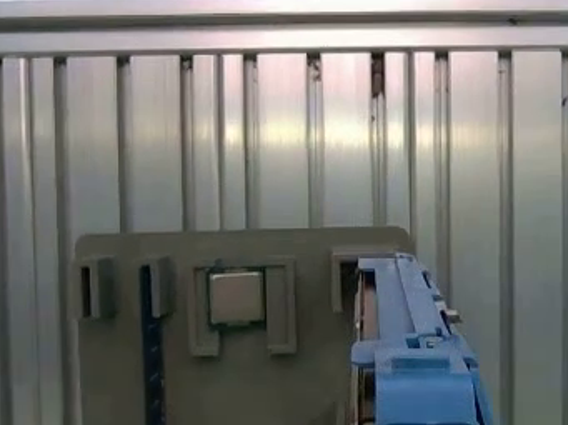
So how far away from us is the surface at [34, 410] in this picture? Roughly 43.9 cm.
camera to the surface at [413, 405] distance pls Roughly 10.9 cm.
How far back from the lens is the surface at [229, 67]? Roughly 42.6 cm.
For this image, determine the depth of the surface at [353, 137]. Roughly 41.6 cm.
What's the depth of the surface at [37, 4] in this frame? Roughly 43.9 cm.
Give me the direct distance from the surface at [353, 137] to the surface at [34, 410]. Roughly 26.8 cm.
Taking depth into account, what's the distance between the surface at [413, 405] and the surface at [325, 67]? Roughly 33.3 cm.
